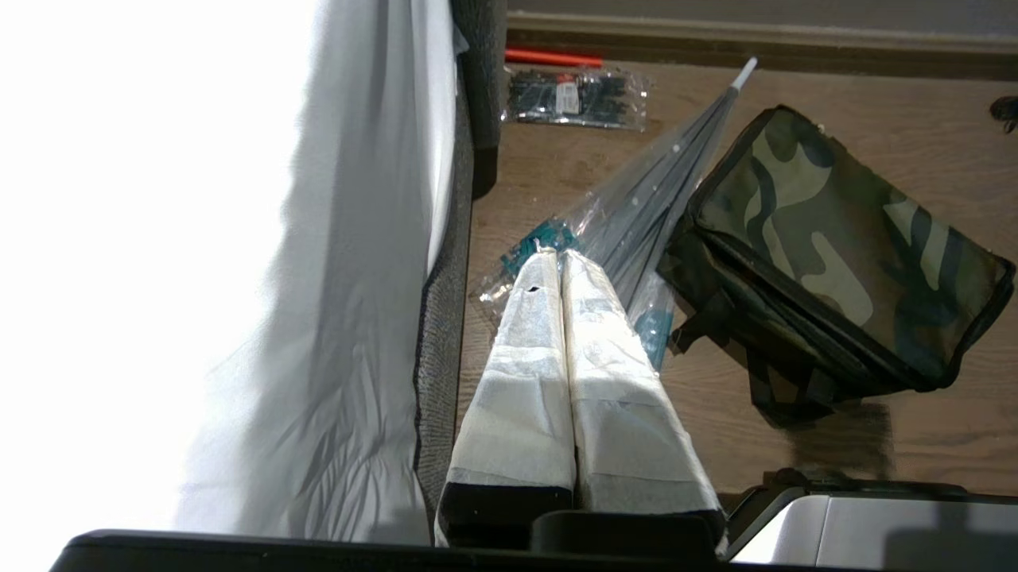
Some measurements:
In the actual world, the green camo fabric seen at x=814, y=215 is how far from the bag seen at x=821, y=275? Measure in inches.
2.8 inches

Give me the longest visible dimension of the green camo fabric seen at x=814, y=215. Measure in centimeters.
32.1 centimeters

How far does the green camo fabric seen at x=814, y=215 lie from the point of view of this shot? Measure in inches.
22.6 inches

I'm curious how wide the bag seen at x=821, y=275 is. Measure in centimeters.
32.0 centimeters

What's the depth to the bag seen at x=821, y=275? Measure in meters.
0.557 meters

